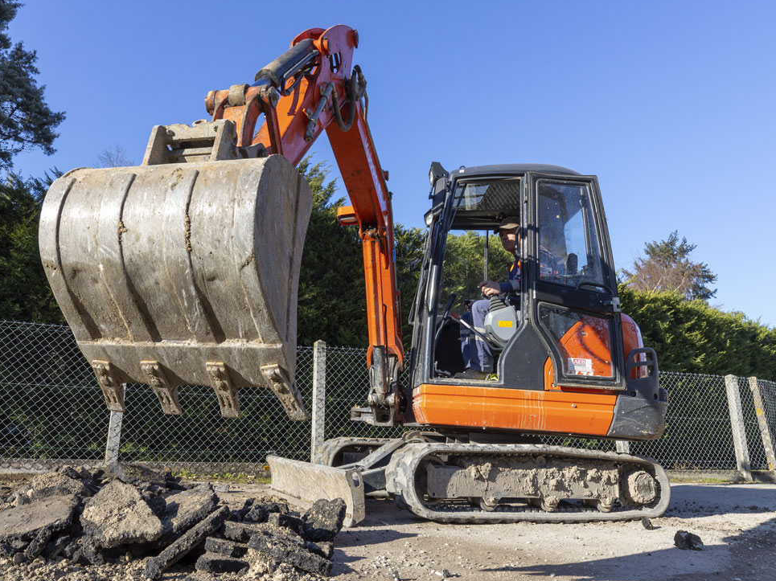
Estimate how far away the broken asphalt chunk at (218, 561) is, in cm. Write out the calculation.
Opposite edges: (197, 559), (246, 568)
True span ~ 24.0 cm
Span in the image = sqrt((246 - 197)**2 + (568 - 559)**2) = 50 px
Focal length ~ 600 px
Depth = focal length * true span / span in the image = 600 * 24.0 / 50 = 288.0 cm
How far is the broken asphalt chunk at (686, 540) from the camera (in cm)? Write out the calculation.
Opposite edges: (673, 538), (703, 543)
True span ~ 20.6 cm
Span in the image = sqrt((703 - 673)**2 + (543 - 538)**2) = 30 px
Depth = focal length * true span / span in the image = 600 * 20.6 / 30 = 412.0 cm
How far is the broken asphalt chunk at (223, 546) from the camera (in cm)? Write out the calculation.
Opposite edges: (204, 542), (246, 552)
True span ~ 21.8 cm
Span in the image = sqrt((246 - 204)**2 + (552 - 542)**2) = 43 px
Depth = focal length * true span / span in the image = 600 * 21.8 / 43 = 304.2 cm
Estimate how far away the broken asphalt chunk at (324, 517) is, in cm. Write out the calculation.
Opposite edges: (302, 518), (344, 518)
True span ~ 25.7 cm
Span in the image = 344 - 302 = 42 px
Depth = focal length * true span / span in the image = 600 * 25.7 / 42 = 367.1 cm
